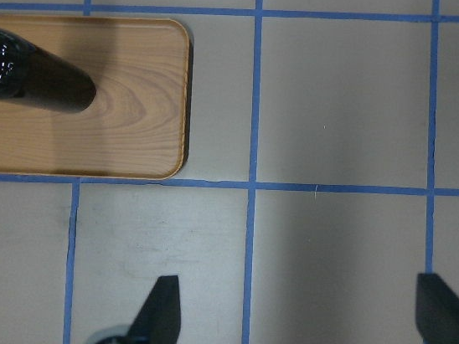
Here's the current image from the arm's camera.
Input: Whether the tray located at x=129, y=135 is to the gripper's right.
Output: No.
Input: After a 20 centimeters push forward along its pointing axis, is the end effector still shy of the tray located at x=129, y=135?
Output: Yes.
